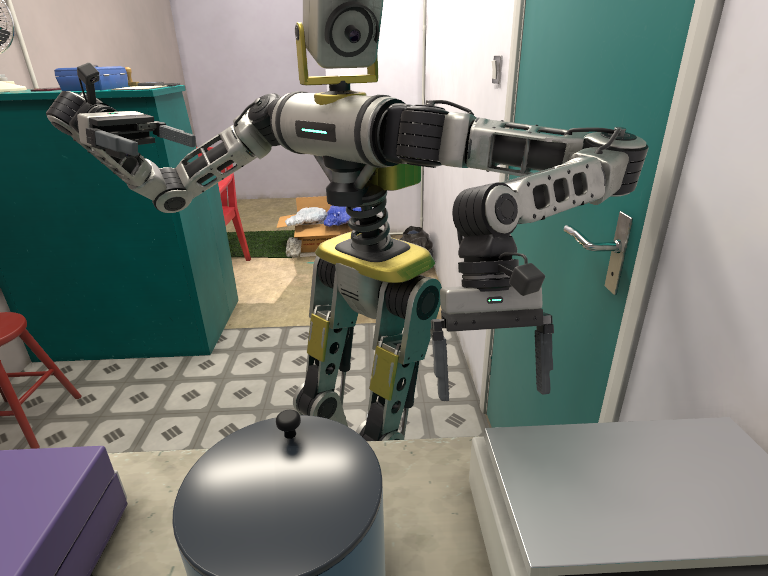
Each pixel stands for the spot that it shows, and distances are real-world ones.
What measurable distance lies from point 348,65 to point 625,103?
0.497 metres

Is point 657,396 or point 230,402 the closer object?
point 657,396

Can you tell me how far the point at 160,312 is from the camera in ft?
7.468

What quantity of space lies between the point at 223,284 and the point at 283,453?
2385 mm

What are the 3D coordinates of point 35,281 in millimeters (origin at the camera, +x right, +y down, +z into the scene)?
(-1607, -30, 2180)

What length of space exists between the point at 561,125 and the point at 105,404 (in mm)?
2093

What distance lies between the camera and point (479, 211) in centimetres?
52.0

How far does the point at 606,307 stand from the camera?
92.3cm

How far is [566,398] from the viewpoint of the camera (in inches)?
44.55

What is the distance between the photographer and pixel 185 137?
0.829 m

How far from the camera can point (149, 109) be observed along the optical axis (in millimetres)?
1880

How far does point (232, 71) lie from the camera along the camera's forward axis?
4531mm

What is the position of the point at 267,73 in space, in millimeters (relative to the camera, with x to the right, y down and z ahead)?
(-1121, -2065, 4551)

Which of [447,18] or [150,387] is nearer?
[150,387]

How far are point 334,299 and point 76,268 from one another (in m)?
1.606

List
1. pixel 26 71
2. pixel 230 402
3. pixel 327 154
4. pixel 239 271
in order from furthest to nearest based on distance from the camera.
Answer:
pixel 239 271, pixel 26 71, pixel 230 402, pixel 327 154

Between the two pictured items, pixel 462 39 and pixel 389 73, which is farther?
pixel 389 73

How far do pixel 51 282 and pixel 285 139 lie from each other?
1.809 m

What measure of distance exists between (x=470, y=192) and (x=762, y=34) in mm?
372

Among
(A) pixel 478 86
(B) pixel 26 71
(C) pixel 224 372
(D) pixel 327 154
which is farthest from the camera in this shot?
(B) pixel 26 71

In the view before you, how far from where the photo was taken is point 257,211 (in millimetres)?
4656

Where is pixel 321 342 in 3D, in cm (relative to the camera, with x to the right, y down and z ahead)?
(-16.4, 14.3, 124.0)

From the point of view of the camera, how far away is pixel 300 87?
15.147ft
